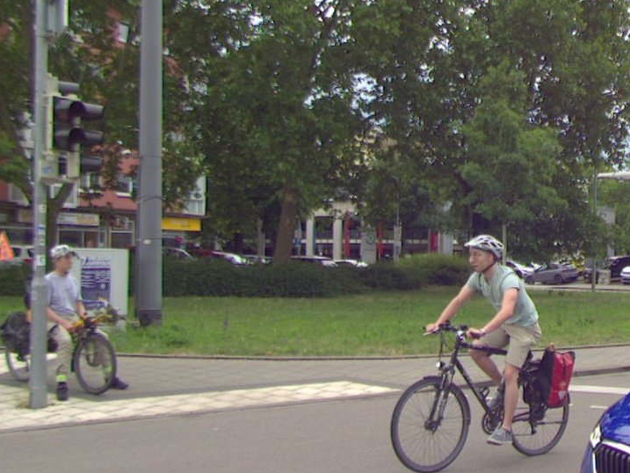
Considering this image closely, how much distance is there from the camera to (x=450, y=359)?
664cm

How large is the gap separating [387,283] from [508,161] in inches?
681

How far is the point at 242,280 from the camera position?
1209 inches

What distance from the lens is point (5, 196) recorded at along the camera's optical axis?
4756 centimetres

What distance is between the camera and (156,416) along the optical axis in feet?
31.0

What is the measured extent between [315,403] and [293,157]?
2303 centimetres

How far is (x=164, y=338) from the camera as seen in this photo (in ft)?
47.0

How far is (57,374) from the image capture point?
1034cm

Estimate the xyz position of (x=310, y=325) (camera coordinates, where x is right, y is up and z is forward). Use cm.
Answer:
(-4, -181, 1865)

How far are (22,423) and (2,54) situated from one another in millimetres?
26964

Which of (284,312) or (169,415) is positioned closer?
(169,415)

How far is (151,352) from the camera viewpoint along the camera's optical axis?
43.5ft

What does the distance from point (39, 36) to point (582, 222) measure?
28152 mm

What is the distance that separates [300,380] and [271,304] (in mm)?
14072

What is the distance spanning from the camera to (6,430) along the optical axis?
881 cm

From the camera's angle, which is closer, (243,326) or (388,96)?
(243,326)

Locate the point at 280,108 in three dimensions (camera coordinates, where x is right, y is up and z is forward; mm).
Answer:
(-925, 3749, 27543)

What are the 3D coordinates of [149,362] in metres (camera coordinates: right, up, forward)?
(-2.18, -1.66, 12.53)

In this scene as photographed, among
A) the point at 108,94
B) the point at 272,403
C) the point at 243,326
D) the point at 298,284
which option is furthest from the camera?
the point at 298,284

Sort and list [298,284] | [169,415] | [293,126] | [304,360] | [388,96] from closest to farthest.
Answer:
[169,415]
[304,360]
[293,126]
[298,284]
[388,96]

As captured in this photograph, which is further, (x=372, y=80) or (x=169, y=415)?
(x=372, y=80)

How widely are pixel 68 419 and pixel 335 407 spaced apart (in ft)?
8.72

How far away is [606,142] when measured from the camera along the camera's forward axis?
31826mm
